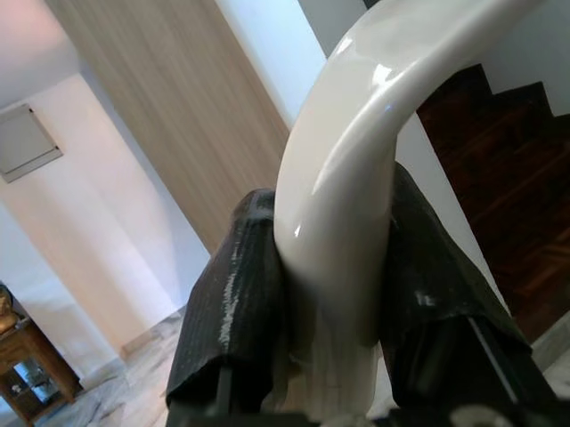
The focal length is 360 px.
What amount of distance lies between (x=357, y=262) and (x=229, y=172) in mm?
1058

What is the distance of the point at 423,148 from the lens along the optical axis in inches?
33.37

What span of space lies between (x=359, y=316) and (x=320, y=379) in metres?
0.019

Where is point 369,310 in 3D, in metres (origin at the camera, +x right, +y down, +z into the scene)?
(0.015, 0.019, 0.065)

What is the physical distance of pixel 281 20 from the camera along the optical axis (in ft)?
2.809

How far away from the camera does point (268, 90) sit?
110.7 centimetres

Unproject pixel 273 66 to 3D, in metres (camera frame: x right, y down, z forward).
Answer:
(-0.034, -0.383, 0.982)

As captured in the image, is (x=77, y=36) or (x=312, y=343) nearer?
(x=312, y=343)

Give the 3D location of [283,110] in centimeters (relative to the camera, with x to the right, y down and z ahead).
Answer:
(-0.8, -28.8, 108.5)

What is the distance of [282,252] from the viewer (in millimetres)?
64

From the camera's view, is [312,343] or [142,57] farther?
[142,57]

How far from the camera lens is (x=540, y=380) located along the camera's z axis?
0.079m

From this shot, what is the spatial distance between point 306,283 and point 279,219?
0.49 inches

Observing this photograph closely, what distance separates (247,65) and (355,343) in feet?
3.694

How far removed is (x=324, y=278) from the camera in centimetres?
6.2

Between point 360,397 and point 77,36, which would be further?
point 77,36

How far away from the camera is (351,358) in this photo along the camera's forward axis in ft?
0.235

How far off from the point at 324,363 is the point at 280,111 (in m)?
1.096

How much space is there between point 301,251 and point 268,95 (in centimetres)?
111.4

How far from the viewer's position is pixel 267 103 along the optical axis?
3.652 ft

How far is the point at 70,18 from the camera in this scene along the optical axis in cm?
95.8
